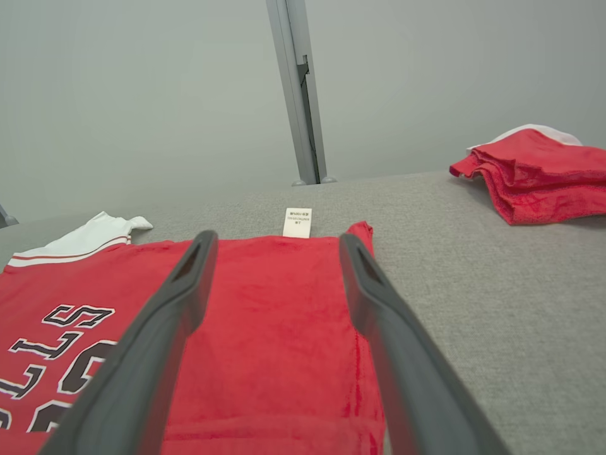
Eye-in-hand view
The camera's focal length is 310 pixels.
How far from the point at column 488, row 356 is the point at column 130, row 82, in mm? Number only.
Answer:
804
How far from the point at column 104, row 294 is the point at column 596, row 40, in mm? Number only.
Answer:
838
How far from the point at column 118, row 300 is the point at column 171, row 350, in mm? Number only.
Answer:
240
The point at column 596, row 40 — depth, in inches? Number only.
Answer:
21.1
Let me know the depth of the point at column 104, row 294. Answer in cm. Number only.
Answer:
27.2
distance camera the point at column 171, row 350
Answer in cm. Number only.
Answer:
6.7
